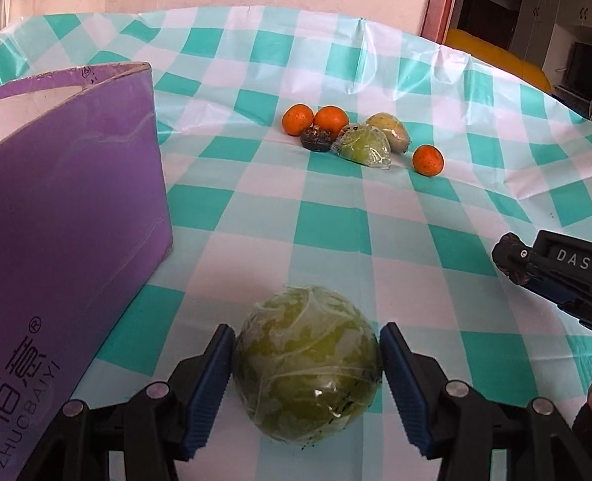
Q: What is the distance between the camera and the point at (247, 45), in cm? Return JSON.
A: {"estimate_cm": 39.6}
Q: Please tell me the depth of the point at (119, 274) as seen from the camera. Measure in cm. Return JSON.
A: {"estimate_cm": 14.2}
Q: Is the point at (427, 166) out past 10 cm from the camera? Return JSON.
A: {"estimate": true}
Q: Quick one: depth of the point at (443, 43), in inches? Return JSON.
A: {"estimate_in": 24.8}
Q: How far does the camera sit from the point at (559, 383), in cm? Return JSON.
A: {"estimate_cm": 13.7}
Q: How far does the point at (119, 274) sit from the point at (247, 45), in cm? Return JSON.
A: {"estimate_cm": 40.3}
